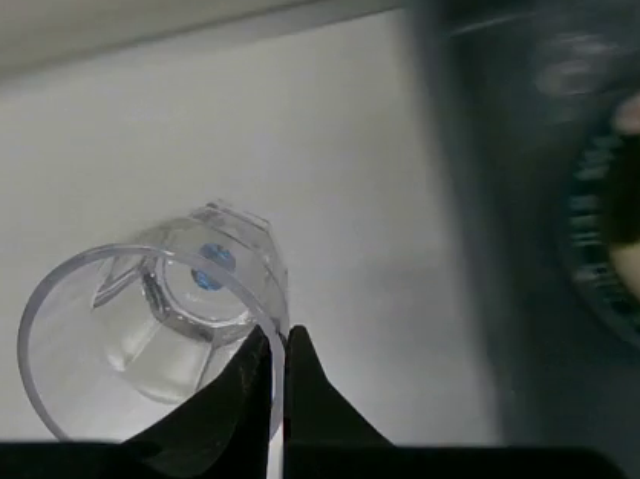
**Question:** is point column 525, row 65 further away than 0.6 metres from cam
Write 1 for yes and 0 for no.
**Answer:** 0

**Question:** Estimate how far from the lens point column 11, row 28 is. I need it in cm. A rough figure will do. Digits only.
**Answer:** 46

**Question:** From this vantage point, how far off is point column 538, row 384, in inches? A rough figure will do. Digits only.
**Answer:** 16

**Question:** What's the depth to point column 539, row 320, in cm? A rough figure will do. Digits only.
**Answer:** 41

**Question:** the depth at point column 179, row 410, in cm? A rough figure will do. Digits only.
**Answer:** 9

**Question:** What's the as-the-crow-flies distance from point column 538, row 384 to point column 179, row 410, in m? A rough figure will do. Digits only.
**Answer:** 0.36

